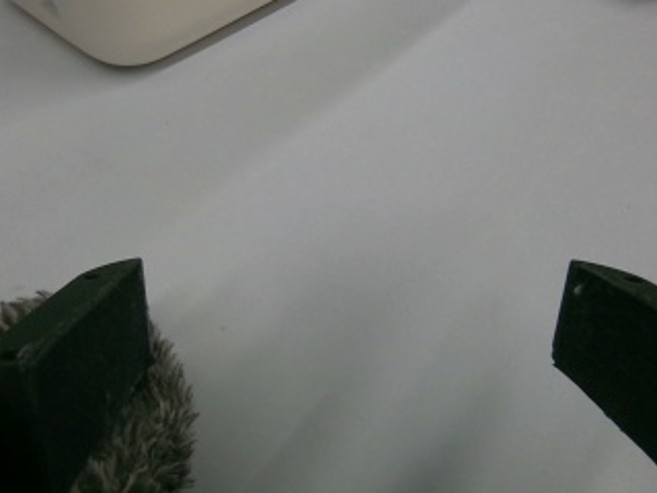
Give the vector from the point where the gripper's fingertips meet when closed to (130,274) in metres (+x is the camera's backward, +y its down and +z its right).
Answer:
(0.030, -0.002, -0.043)

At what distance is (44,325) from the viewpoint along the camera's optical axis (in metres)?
0.07

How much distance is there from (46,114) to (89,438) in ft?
0.70

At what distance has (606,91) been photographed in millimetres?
232

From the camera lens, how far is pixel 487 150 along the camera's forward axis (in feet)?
0.68

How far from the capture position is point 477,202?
0.19 metres

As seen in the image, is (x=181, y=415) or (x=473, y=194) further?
(x=473, y=194)

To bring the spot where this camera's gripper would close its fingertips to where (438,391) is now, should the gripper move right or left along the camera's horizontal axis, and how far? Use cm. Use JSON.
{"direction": "right", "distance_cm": 3.0}

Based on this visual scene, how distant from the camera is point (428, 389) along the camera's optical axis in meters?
0.14

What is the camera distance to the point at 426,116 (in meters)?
0.22

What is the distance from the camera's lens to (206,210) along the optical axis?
0.611 feet

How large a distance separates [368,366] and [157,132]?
0.15 m

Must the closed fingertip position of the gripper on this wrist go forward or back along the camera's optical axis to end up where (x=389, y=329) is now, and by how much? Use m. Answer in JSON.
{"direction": "forward", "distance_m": 0.042}

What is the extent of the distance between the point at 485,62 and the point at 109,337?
0.24 meters

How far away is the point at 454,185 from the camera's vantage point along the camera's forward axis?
19.5cm

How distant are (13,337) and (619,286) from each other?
0.328 ft

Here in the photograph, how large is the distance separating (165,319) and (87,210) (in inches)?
2.66

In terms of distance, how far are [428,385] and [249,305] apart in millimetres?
67

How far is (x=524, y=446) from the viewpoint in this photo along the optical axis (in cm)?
13.4

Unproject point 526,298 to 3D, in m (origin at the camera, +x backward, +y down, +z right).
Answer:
(-0.163, 0.019, 0.071)

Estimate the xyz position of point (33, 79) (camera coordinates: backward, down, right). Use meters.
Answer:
(-0.240, -0.093, -0.164)

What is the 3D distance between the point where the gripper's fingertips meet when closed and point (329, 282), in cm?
5.3

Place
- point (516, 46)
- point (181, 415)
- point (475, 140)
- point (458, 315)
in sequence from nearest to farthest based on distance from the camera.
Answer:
point (181, 415), point (458, 315), point (475, 140), point (516, 46)

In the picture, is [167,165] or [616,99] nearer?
[167,165]

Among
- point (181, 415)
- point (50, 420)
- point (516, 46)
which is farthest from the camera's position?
point (516, 46)

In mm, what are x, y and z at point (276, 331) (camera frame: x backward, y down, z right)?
(-154, 30, -18)
